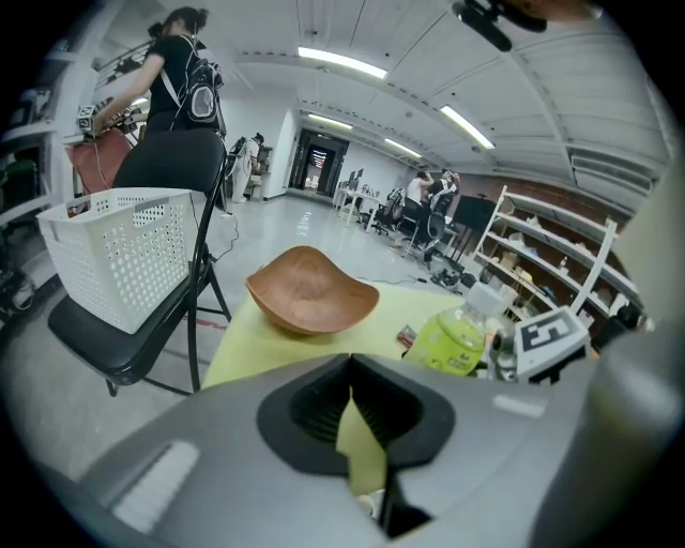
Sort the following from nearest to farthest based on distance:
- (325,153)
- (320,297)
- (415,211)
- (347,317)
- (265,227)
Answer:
(347,317), (320,297), (265,227), (415,211), (325,153)

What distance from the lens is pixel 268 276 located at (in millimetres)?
295

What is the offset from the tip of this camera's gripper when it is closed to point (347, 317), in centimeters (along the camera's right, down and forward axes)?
(-0.9, 3.1, 19.5)

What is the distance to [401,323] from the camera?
399mm

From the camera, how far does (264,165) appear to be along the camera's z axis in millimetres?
3020

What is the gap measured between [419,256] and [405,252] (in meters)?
0.342

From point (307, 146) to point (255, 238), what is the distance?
4770 mm

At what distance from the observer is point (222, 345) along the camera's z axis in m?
0.206

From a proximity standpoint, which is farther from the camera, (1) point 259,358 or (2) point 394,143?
(2) point 394,143

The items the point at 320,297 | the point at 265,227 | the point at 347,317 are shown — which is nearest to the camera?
the point at 347,317

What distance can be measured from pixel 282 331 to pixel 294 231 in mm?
2023

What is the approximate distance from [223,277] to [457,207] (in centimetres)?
461.0

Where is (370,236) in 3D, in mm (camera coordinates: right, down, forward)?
(466, -767, 3182)

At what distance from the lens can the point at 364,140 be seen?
13.771 feet

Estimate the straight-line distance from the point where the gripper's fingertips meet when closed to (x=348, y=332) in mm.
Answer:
225

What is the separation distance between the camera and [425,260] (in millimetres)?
2648

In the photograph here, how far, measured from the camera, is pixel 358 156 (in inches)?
176.78

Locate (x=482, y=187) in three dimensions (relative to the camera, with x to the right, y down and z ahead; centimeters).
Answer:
(332.9, -214.0, 302.3)

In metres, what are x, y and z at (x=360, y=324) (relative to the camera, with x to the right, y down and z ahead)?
(0.028, 0.115, 0.353)

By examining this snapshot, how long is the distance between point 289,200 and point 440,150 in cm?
457.7

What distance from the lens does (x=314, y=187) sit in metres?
5.132

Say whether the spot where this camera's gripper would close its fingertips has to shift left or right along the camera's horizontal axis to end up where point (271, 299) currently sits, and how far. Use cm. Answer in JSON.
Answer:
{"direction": "left", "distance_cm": 14.7}

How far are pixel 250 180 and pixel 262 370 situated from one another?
386.2 cm

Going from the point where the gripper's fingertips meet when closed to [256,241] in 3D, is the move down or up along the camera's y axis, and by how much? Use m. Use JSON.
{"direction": "up", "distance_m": 0.391}

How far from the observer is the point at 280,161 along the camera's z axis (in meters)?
3.554

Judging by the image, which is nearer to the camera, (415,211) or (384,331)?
(384,331)
